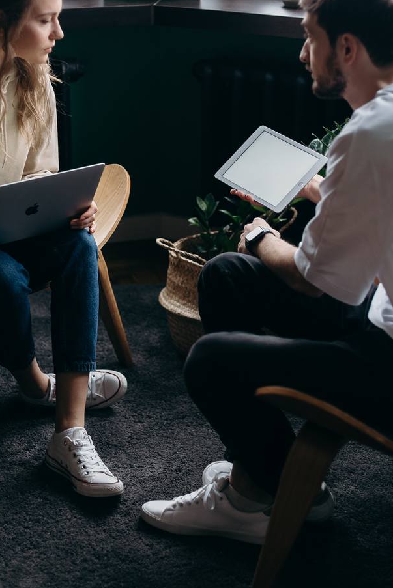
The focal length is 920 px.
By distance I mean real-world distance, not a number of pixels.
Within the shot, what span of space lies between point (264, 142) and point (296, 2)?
87cm

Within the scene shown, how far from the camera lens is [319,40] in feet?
4.71

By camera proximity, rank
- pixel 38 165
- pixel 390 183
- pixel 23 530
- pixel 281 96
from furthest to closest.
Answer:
pixel 281 96, pixel 38 165, pixel 23 530, pixel 390 183

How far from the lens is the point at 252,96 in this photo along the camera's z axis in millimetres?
2704

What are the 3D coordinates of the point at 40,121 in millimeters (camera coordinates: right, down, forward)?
(-350, -386, 2037)

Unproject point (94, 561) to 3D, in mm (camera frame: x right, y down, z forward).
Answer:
(-184, 482, 1686)

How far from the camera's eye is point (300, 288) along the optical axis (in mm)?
1511

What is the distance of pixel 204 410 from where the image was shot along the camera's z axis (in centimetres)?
156

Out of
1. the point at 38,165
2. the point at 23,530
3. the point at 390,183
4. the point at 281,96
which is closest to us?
the point at 390,183

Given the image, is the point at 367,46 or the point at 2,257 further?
the point at 2,257

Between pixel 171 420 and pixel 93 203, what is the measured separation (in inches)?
20.8

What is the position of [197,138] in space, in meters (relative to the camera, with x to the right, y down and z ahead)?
(0.00, -0.51, 2.98)

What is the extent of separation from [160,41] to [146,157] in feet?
1.27

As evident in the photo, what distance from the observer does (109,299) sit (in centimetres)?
226

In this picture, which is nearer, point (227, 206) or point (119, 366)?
point (119, 366)

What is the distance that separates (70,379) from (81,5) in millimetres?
1244

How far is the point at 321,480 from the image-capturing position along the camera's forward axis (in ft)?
4.82

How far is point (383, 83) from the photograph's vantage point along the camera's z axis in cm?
142

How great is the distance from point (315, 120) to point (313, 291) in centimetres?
127

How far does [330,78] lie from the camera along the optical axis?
57.3 inches

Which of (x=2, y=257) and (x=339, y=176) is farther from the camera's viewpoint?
(x=2, y=257)

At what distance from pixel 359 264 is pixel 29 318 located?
31.3 inches

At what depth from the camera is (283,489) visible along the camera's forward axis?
1468mm
